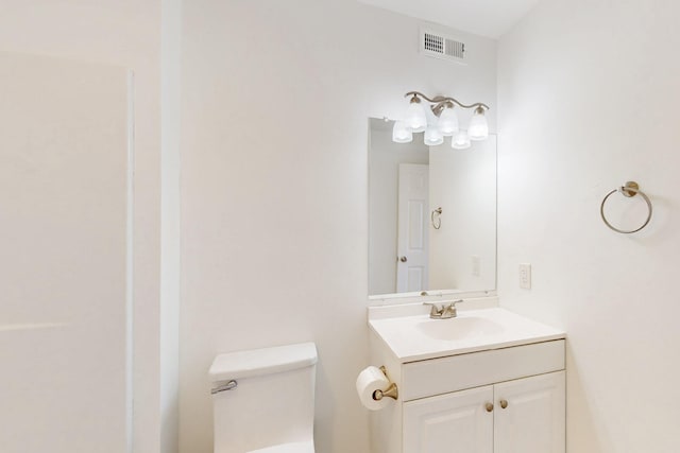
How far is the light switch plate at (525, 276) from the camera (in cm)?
135.9
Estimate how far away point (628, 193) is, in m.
0.92
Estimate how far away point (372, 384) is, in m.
0.97
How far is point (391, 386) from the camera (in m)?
0.97
